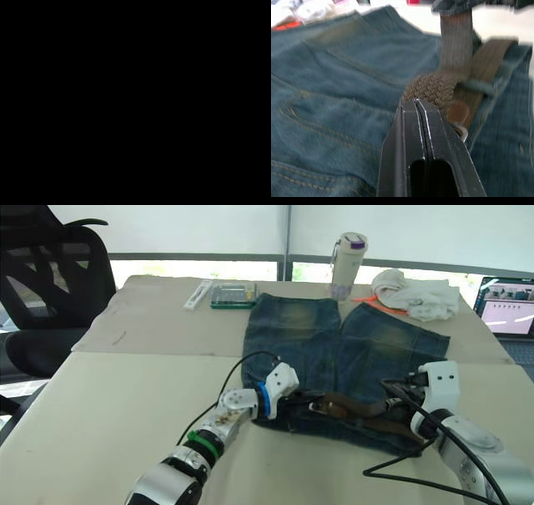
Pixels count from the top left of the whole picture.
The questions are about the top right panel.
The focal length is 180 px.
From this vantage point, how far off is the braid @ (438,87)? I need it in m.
0.12 m
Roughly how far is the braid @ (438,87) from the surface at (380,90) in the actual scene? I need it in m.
0.08 m
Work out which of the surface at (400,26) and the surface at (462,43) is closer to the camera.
the surface at (462,43)
